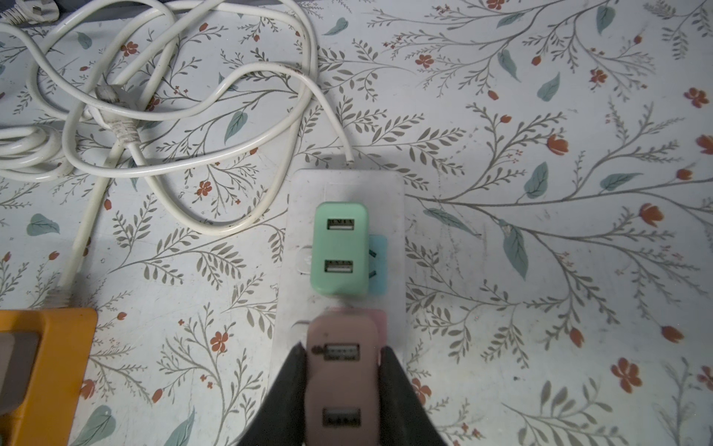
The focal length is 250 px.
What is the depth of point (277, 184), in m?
0.20
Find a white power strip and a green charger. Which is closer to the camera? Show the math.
White power strip: at (372, 188), depth ≈ 16.7 cm
Green charger: at (340, 242), depth ≈ 11.2 cm
Depths: 11.2 < 16.7
Closer to the camera: green charger
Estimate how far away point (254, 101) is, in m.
0.23
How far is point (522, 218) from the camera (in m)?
0.18
